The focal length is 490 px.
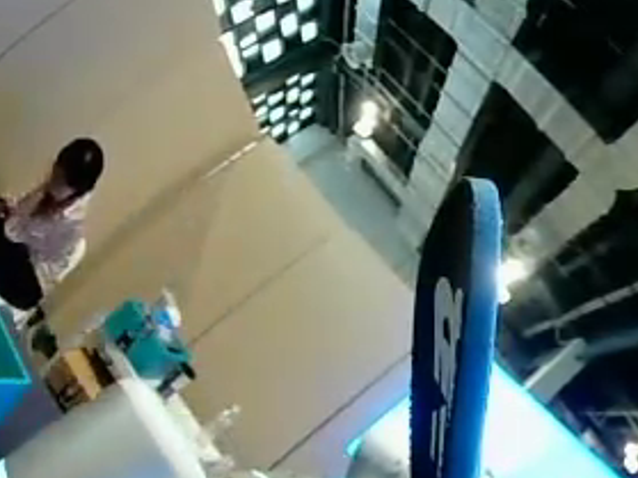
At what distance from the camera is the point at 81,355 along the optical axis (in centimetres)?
183.5

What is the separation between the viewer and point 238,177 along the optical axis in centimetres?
284.3

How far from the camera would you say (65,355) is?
1.740 m

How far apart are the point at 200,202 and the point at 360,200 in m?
5.977

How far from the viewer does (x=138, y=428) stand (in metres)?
0.242

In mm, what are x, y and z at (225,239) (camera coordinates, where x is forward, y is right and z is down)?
(2653, -519, -16)

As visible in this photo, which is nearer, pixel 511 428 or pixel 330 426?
pixel 511 428

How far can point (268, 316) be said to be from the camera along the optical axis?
7.842 ft

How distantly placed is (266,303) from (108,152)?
1.208m

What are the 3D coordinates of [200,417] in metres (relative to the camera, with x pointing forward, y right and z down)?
(2.189, -0.608, 0.811)

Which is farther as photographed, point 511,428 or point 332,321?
point 332,321

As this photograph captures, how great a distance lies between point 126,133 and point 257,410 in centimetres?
158.4

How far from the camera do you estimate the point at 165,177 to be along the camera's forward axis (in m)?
2.746

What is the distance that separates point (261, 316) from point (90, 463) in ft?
7.201

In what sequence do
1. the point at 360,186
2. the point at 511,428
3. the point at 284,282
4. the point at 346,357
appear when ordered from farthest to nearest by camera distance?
the point at 360,186 → the point at 284,282 → the point at 346,357 → the point at 511,428

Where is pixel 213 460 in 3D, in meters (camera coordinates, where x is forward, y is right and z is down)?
(1.805, -0.471, 0.858)

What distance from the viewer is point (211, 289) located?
251.4cm

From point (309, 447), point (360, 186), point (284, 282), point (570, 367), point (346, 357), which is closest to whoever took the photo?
point (309, 447)

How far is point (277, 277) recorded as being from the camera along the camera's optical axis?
8.174ft

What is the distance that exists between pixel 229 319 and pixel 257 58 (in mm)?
5787

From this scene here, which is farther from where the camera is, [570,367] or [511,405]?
[570,367]

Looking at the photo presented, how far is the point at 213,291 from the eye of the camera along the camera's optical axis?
250.5 centimetres

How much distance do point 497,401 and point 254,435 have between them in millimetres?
1148
